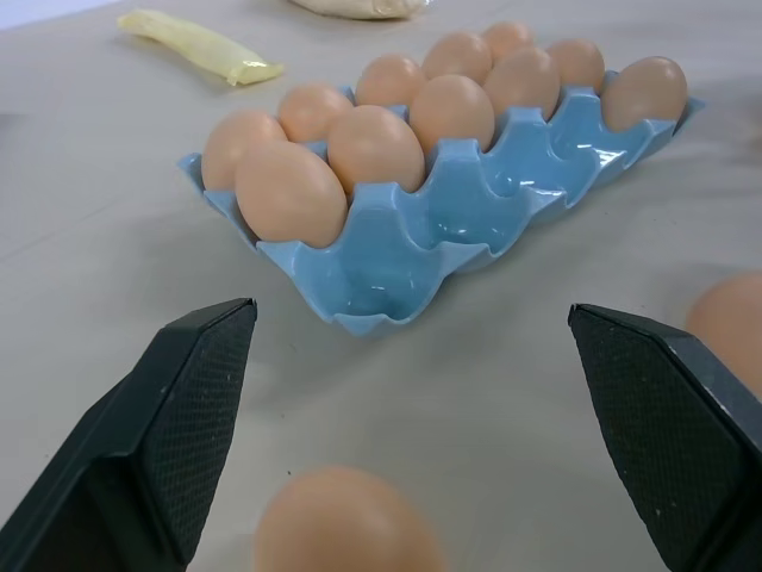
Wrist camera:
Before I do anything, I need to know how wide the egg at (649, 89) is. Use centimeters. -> 4
